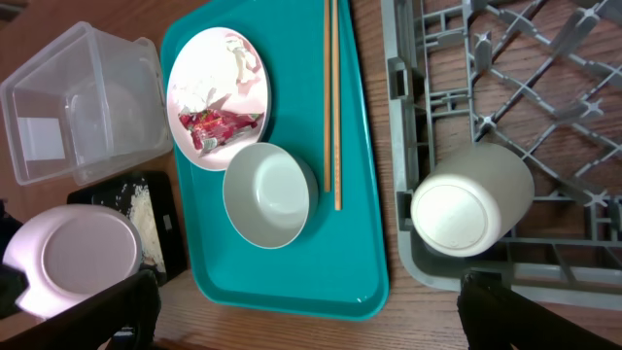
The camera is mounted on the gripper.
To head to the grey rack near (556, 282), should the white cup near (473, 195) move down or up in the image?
Down.
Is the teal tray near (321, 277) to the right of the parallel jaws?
Yes.
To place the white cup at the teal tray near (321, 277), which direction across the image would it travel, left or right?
Left.
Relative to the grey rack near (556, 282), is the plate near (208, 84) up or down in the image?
Up.
